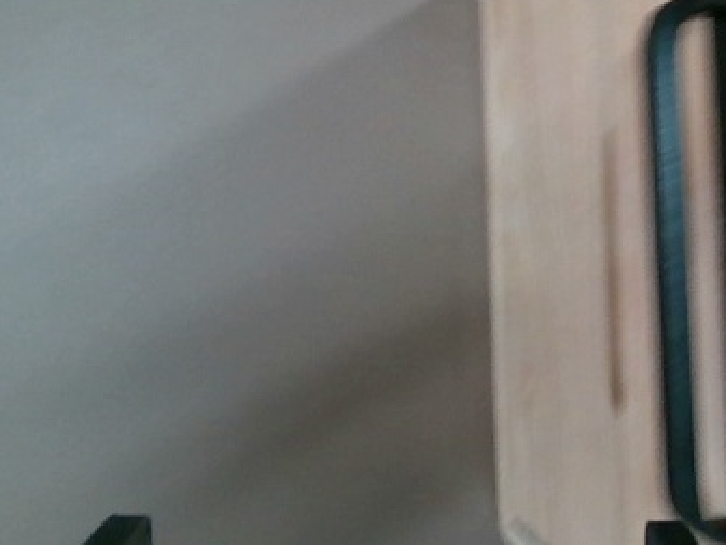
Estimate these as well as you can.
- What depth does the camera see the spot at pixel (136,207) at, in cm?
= 44.9
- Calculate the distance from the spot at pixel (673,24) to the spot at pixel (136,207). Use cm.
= 30.3
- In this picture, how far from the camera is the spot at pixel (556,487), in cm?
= 40.7
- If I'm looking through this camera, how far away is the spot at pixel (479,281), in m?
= 0.492
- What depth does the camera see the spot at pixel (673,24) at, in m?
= 0.230
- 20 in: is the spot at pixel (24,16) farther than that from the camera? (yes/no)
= no
